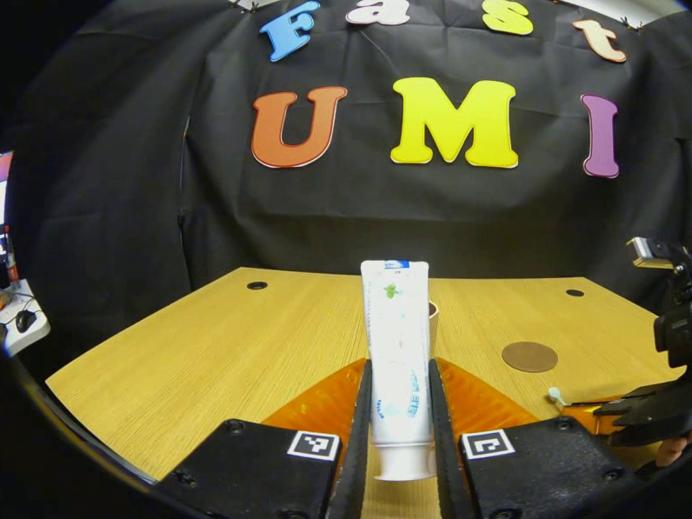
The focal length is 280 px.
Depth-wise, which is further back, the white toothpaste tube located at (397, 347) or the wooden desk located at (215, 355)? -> The wooden desk.
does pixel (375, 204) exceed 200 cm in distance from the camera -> No.
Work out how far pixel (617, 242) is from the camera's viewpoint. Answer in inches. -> 20.7 in.
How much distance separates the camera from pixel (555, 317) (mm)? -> 443 mm.
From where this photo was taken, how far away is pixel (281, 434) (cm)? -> 7.0 cm.
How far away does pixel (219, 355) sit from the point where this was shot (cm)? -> 38.9 cm.
